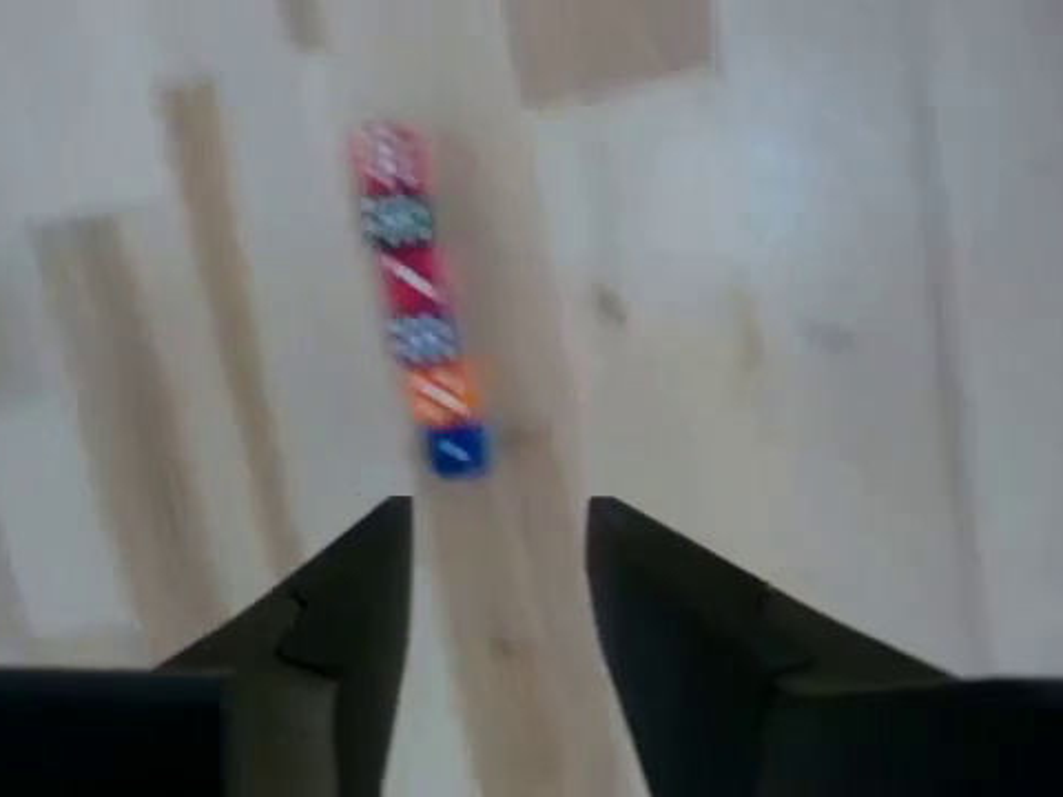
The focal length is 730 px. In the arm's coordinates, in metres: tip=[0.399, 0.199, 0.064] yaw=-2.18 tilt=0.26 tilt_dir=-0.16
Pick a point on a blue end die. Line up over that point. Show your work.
Blue end die: at (459, 446)
Spot straight below the gripper: (515, 440)
Gap right in the picture ≈ -0.014 m
Gap up in the picture ≈ 0.000 m
Picture right, in the arm's axes = (cos(yaw), sin(yaw)) = (cos(-2.18), sin(-2.18)) = (-0.572, -0.820)
Picture up, in the arm's axes = (-sin(yaw), cos(yaw)) = (0.820, -0.572)
Move = gap right × picture right + gap up × picture up = -0.014 × (-0.572, -0.820) + 0.000 × (0.820, -0.572) = (0.008, 0.011) m
Target = tip + move = (0.399, 0.199) + (0.008, 0.011) = (0.407, 0.210) m
Distance to move = √(0.008² + 0.011²) = 0.014 m
Lined up already (within 0.02 m)? 0.014 < 0.02, so yes
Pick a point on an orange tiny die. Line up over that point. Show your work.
Orange tiny die: at (444, 399)
Spot straight below the gripper: (515, 440)
Gap right in the picture ≈ -0.017 m
Gap up in the picture ≈ 0.012 m
Picture right, in the arm's axes = (cos(yaw), sin(yaw)) = (cos(-2.18), sin(-2.18)) = (-0.572, -0.820)
Picture up, in the arm's axes = (-sin(yaw), cos(yaw)) = (0.820, -0.572)
Move = gap right × picture right + gap up × picture up = -0.017 × (-0.572, -0.820) + 0.012 × (0.820, -0.572) = (0.020, 0.007) m
Target = tip + move = (0.399, 0.199) + (0.020, 0.007) = (0.419, 0.206) m
Distance to move = √(0.020² + 0.007²) = 0.021 m
Lined up already (within 0.02 m)? 0.021 ≥ 0.02, so no
